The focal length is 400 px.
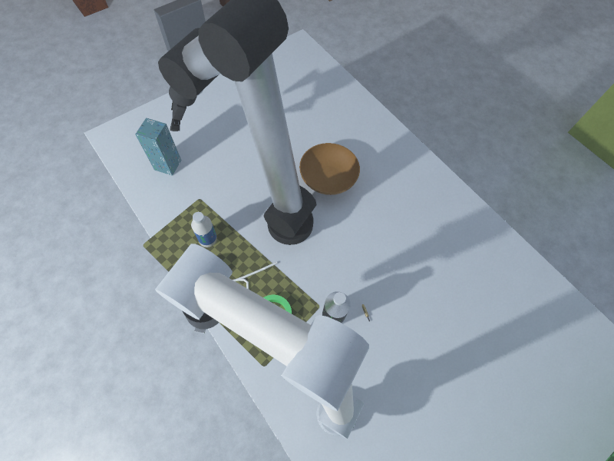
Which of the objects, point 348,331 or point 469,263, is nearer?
point 348,331

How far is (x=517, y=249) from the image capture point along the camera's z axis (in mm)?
1254

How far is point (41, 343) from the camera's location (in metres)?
1.78

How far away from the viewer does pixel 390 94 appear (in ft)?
8.21

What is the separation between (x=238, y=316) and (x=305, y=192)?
0.67 metres

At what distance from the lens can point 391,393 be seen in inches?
41.58

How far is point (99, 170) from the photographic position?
7.157 feet

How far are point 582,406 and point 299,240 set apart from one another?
88.3 centimetres

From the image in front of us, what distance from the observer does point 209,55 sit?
71.2cm

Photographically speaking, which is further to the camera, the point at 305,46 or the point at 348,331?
the point at 305,46

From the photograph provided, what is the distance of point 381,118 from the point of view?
57.78 inches

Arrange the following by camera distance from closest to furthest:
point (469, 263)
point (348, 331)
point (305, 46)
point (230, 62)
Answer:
point (348, 331), point (230, 62), point (469, 263), point (305, 46)

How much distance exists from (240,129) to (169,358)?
105.4cm

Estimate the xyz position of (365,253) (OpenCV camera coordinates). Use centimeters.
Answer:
(18.0, 7.2, 122.9)

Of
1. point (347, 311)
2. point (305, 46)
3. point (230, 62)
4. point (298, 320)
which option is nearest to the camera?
point (298, 320)

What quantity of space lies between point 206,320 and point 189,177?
2.444 feet

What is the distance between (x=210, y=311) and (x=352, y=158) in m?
0.91

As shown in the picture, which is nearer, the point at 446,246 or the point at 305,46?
the point at 446,246

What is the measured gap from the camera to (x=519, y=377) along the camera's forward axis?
3.560 feet

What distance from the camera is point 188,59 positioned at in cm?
85.2

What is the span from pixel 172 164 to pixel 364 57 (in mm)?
1816

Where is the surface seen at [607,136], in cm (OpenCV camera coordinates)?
(167.6, -52.4, 223.1)

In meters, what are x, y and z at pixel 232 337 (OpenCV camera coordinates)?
(-0.207, 0.296, 1.105)
